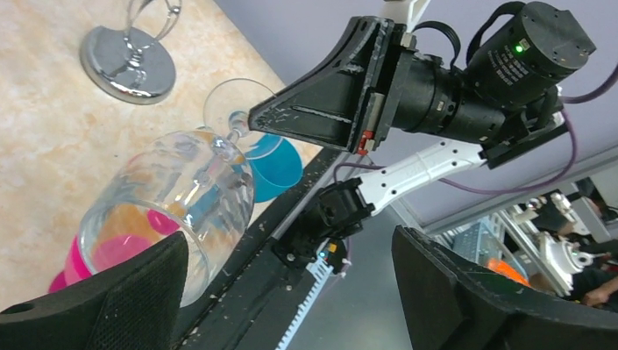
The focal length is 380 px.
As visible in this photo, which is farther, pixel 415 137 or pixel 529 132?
pixel 415 137

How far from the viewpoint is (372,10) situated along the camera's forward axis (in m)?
0.77

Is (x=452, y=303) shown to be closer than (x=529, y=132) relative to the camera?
Yes

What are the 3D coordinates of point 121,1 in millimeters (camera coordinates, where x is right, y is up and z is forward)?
(-337, 311, 672)

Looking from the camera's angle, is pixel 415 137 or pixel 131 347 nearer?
pixel 131 347

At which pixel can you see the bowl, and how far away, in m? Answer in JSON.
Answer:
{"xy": [172, 196], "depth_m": 0.154}

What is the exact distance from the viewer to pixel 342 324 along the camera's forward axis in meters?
0.66

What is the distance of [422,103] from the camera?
30.2 centimetres

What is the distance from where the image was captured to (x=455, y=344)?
9.3 centimetres

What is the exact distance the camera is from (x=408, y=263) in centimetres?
13.1

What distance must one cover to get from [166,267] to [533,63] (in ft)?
0.84

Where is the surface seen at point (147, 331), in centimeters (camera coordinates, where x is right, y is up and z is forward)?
(-4.5, -4.3, 10.1)

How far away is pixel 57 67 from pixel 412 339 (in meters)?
0.61

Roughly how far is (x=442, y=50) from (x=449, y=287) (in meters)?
0.74

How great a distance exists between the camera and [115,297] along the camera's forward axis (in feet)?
0.27

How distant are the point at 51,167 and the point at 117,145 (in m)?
0.09

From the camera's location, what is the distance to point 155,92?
61.1cm

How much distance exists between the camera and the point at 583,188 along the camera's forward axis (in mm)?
854
